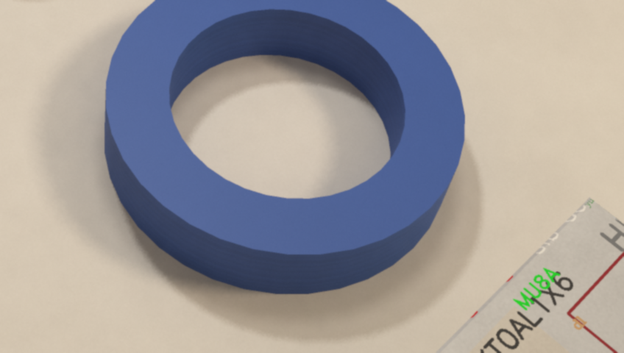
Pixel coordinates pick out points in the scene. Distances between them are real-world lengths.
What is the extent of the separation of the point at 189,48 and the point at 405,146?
0.256ft

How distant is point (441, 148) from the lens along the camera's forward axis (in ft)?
1.33

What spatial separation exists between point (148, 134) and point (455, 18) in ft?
0.45

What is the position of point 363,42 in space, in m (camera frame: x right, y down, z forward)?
(0.017, -0.045, 0.428)

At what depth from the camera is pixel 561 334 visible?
0.871 ft

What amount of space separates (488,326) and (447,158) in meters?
0.14

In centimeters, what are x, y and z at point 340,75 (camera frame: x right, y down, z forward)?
(1.0, -3.5, 44.7)

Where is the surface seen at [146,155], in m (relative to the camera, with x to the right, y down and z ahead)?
(-0.050, -0.006, 0.387)

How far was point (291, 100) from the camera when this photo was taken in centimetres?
43.8

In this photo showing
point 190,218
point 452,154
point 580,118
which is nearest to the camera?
point 190,218

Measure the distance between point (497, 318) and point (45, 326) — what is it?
0.530 feet

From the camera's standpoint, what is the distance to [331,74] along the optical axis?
447 millimetres

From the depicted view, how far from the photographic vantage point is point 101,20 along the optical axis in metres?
0.45

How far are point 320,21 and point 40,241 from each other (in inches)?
4.69

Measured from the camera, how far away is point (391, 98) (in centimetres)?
42.7

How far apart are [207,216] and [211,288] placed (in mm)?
27

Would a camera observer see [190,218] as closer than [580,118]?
Yes

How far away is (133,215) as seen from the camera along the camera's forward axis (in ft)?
1.31

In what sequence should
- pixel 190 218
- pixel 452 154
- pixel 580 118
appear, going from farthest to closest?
pixel 580 118, pixel 452 154, pixel 190 218

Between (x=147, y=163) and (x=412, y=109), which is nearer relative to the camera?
(x=147, y=163)

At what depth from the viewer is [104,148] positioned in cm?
41.1

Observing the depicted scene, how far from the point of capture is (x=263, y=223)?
1.245ft
